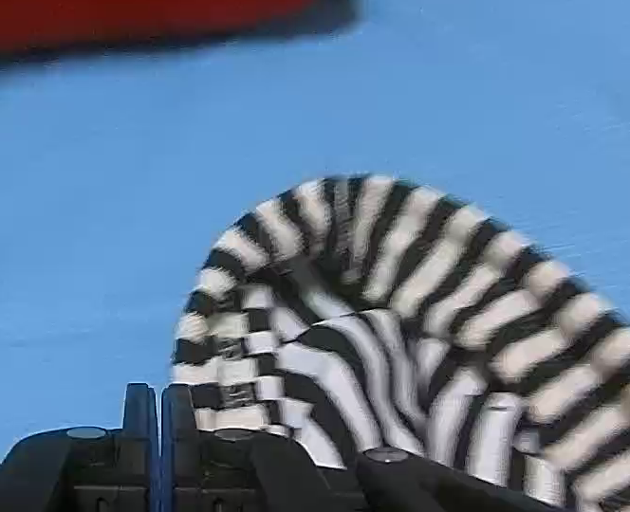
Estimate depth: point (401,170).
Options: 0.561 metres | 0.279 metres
0.279 metres
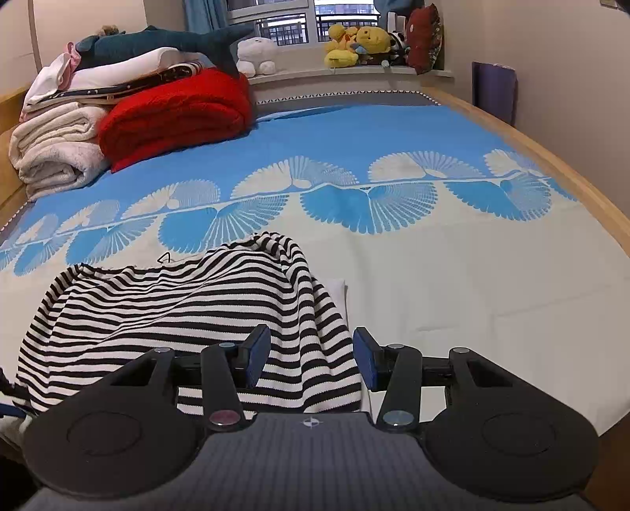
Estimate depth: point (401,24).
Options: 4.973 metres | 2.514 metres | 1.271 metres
1.271 metres
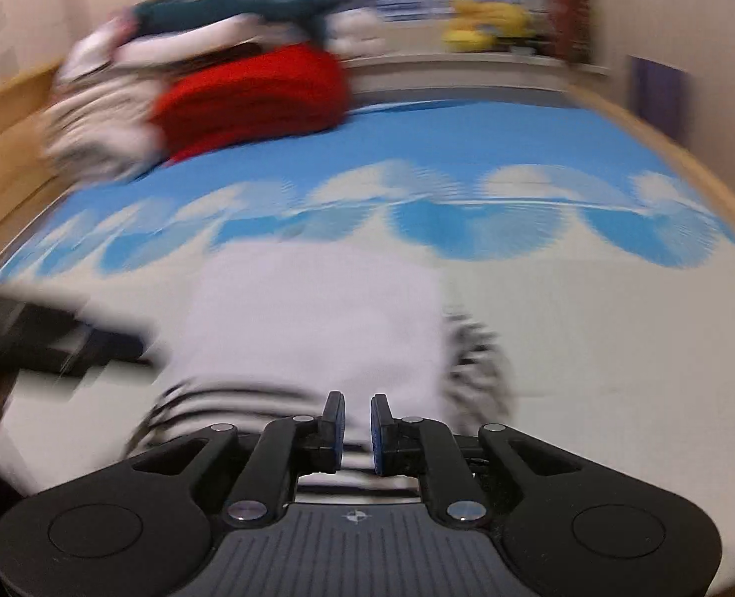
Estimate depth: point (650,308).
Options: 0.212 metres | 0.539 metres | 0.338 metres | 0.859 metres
0.338 metres
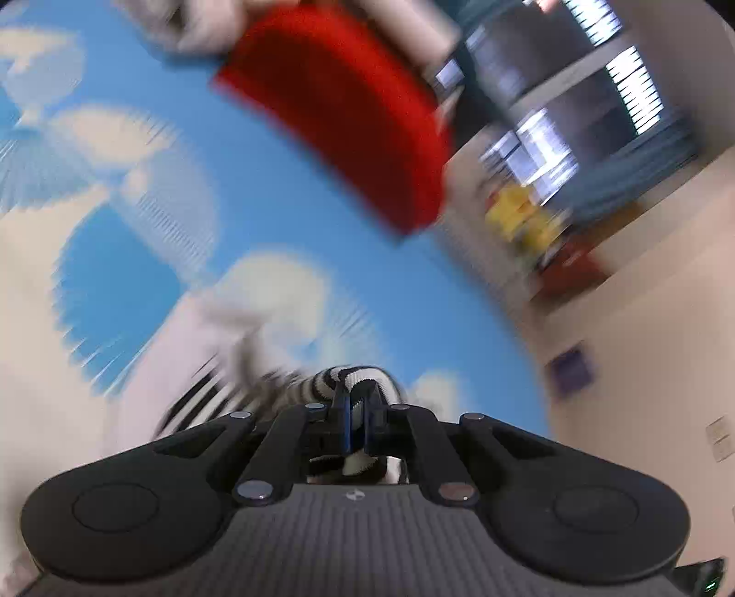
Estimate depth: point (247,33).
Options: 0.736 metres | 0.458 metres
0.458 metres
